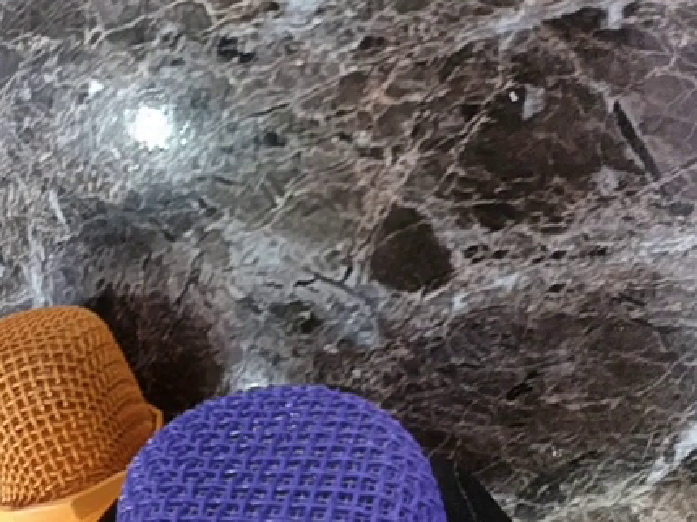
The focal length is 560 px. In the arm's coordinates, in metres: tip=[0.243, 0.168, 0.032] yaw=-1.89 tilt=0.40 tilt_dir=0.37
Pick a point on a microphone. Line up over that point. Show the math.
Microphone: pixel (277, 493)
Spot straight below the gripper: (331, 435)
Error right in the image ≈ 0.004 m
Error up in the image ≈ 0.021 m (measured in the arm's xy plane; from this camera angle, the point appears below the landing spot)
Image right, in the arm's axes = (cos(yaw), sin(yaw)) = (cos(-1.89), sin(-1.89)) = (-0.314, -0.949)
Image up, in the arm's axes = (-sin(yaw), cos(yaw)) = (0.949, -0.314)
Move = error right * image right + error up * image up = 0.004 * (-0.314, -0.949) + 0.021 * (0.949, -0.314) = (0.019, -0.010) m
Target = tip + move = (0.243, 0.168) + (0.019, -0.010) = (0.262, 0.158) m
Length of the move = sqrt(0.019^2 + (-0.010)^2) = 0.021 m
Lined up to begin with (within 0.02 m)? 0.021 >= 0.02, so no
